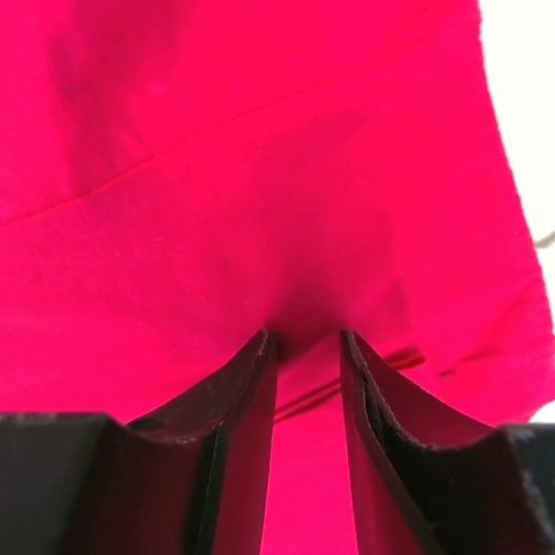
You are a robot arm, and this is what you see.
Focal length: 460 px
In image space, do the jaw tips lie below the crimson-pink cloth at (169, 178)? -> yes
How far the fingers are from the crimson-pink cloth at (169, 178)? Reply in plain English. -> roughly 7 centimeters
